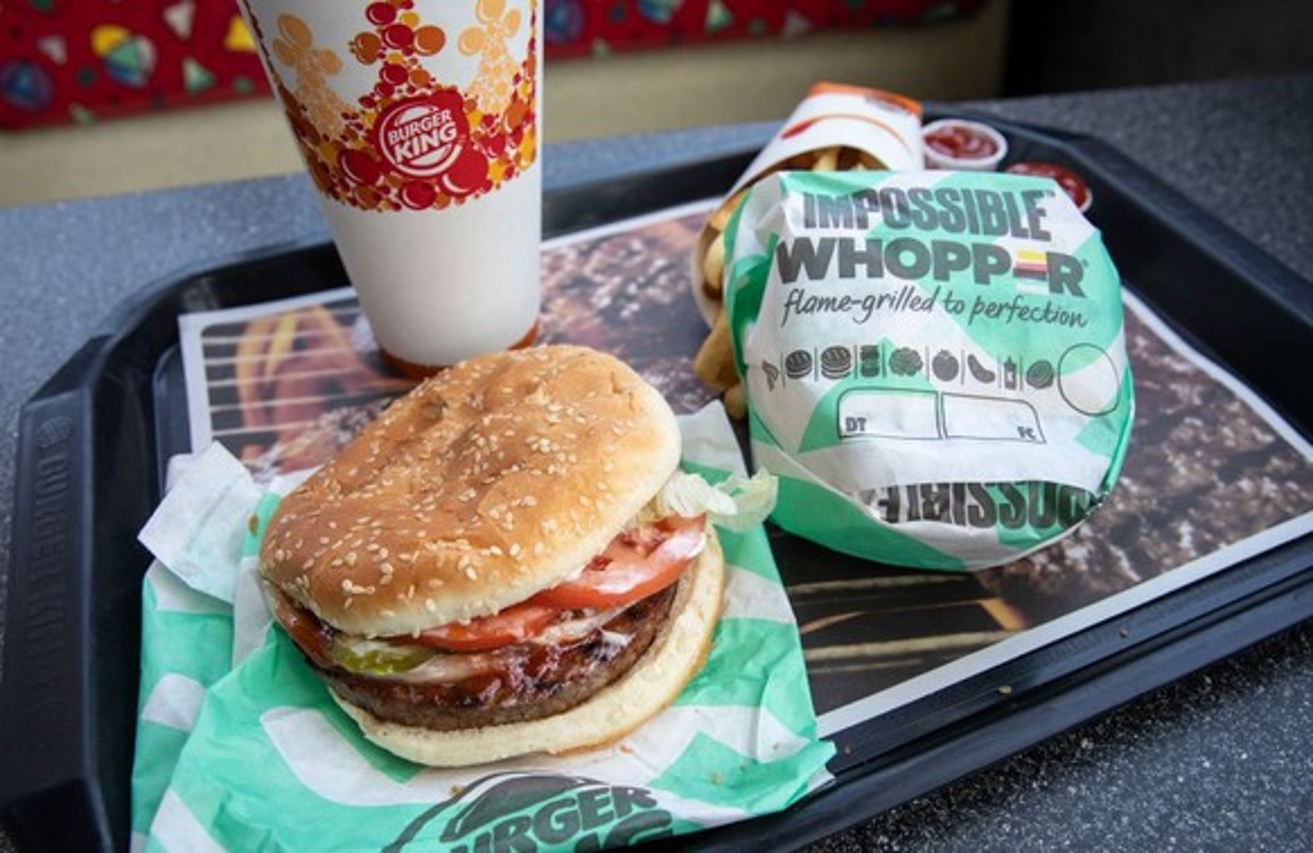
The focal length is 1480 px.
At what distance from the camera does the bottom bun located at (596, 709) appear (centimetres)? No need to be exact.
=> 39 centimetres.
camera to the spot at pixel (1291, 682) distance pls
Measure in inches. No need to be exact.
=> 16 inches.
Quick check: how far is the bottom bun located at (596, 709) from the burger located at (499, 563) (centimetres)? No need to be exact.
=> 5 centimetres.
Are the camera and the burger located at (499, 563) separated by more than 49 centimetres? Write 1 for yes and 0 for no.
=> 0
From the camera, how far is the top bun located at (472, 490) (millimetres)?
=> 396 millimetres.
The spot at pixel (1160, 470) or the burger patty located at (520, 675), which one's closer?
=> The burger patty located at (520, 675).
